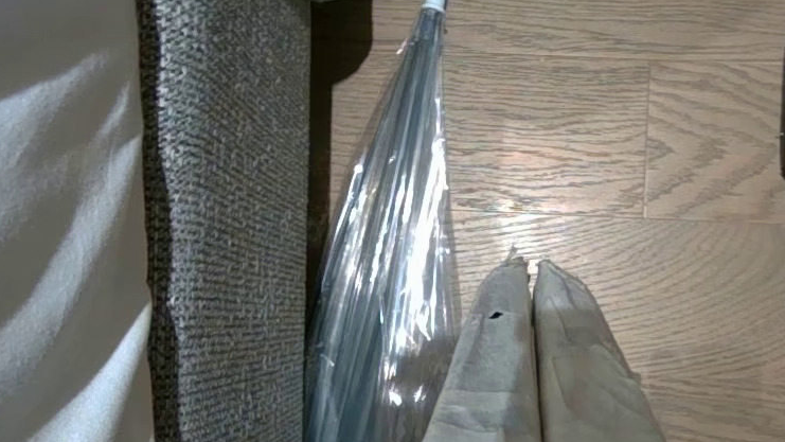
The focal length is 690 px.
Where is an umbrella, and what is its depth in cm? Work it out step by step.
Location: (385, 318)
Edges: (322, 279), (457, 307)
Span in pixels = sqrt((457 - 322)^2 + (307 - 279)^2) = 138 px
Physical span ≈ 11.0 cm
Depth = focal length * physical span / span in pixels = 690 * 11.0 / 138 = 55.0 cm
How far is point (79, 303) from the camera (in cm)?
21.4
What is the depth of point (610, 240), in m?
0.59
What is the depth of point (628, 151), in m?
0.58
